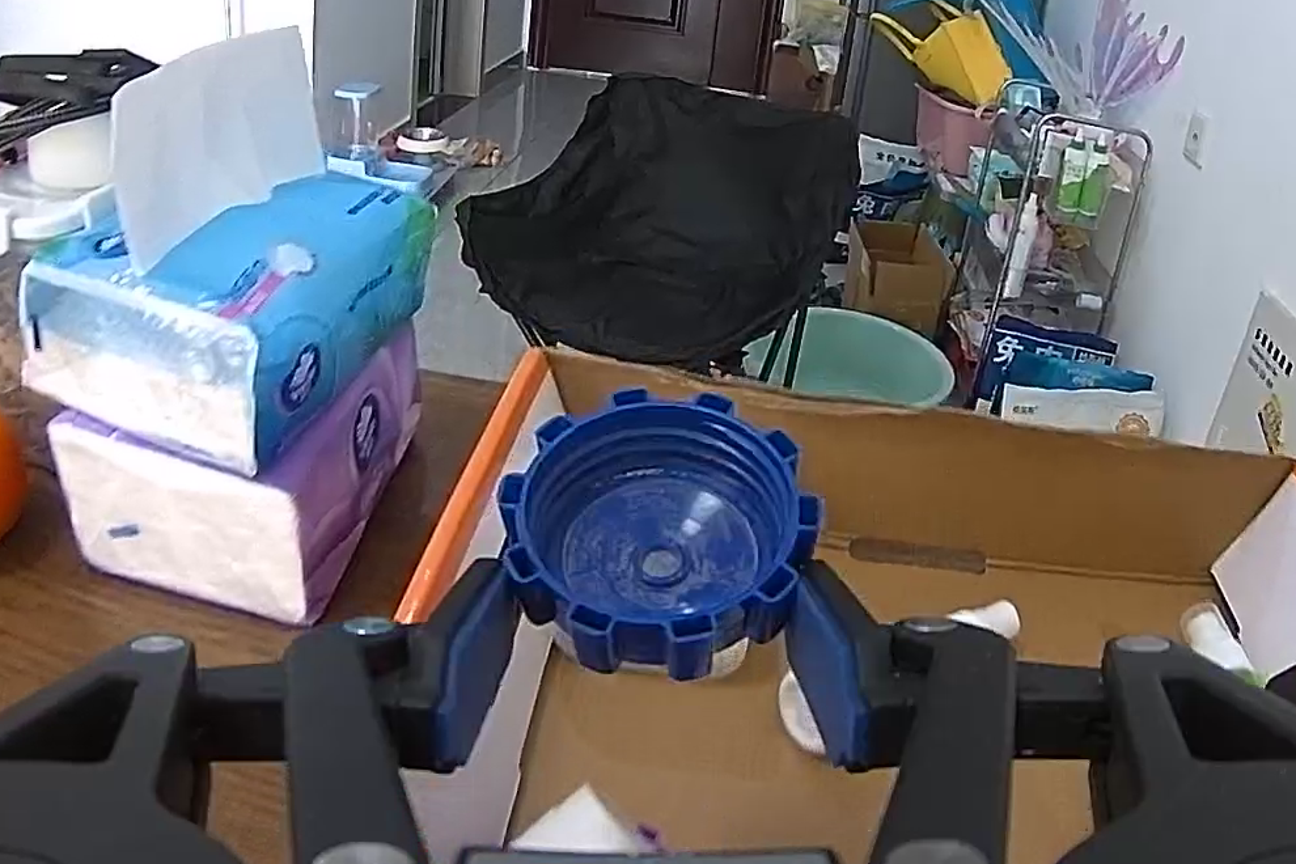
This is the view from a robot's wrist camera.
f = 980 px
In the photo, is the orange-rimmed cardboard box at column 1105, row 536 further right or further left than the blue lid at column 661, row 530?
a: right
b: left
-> a
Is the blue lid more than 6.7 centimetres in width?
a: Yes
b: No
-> b
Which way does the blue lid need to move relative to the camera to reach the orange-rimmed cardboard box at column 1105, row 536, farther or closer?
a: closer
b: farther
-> b
